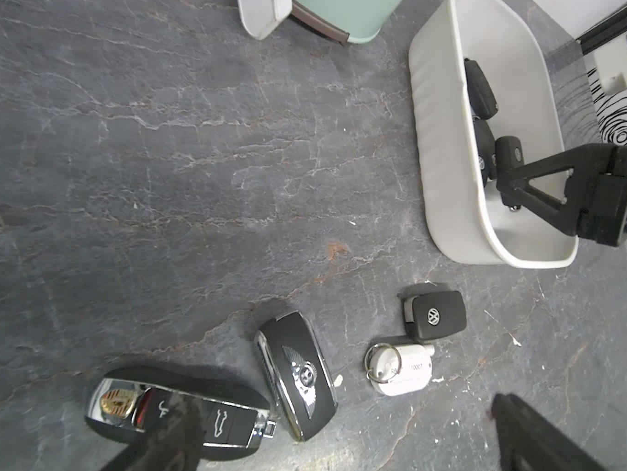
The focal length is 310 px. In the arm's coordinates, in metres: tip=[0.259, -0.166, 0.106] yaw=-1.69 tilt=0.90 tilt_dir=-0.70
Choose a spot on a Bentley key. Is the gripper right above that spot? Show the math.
Bentley key: at (295, 375)
Going straight down, the gripper lands at: (246, 365)
Offset right in the image ≈ 0.022 m
Offset up in the image ≈ -0.003 m
Image right, in the arm's axes = (cos(yaw), sin(yaw)) = (cos(-1.69), sin(-1.69)) = (-0.119, -0.993)
Image up, in the arm's axes = (-sin(yaw), cos(yaw)) = (0.993, -0.119)
Move = offset right * image right + offset up * image up = 0.022 * (-0.119, -0.993) + (-0.003) * (0.993, -0.119) = (-0.006, -0.021) m
New position = tip + move = (0.259, -0.166) + (-0.006, -0.021) = (0.253, -0.187) m
Distance to move = sqrt((-0.006)^2 + (-0.021)^2) = 0.022 m
Lined up (within 0.02 m)? 0.022 >= 0.02, so no
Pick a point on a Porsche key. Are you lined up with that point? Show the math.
Porsche key: at (177, 414)
Going straight down, the gripper lands at: (246, 365)
Offset right in the image ≈ -0.045 m
Offset up in the image ≈ 0.003 m
Image right, in the arm's axes = (cos(yaw), sin(yaw)) = (cos(-1.69), sin(-1.69)) = (-0.119, -0.993)
Image up, in the arm's axes = (-sin(yaw), cos(yaw)) = (0.993, -0.119)
Move = offset right * image right + offset up * image up = -0.045 * (-0.119, -0.993) + 0.003 * (0.993, -0.119) = (0.008, 0.044) m
New position = tip + move = (0.259, -0.166) + (0.008, 0.044) = (0.267, -0.122) m
Distance to move = sqrt(0.008^2 + 0.044^2) = 0.045 m
Lined up (within 0.02 m)? 0.045 >= 0.02, so no
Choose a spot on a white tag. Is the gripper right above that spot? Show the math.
White tag: at (401, 370)
Going straight down, the gripper lands at: (246, 365)
Offset right in the image ≈ 0.105 m
Offset up in the image ≈ -0.010 m
Image right, in the arm's axes = (cos(yaw), sin(yaw)) = (cos(-1.69), sin(-1.69)) = (-0.119, -0.993)
Image up, in the arm's axes = (-sin(yaw), cos(yaw)) = (0.993, -0.119)
Move = offset right * image right + offset up * image up = 0.105 * (-0.119, -0.993) + (-0.010) * (0.993, -0.119) = (-0.022, -0.103) m
New position = tip + move = (0.259, -0.166) + (-0.022, -0.103) = (0.237, -0.269) m
Distance to move = sqrt((-0.022)^2 + (-0.103)^2) = 0.105 m
Lined up (within 0.02 m)? 0.105 >= 0.02, so no
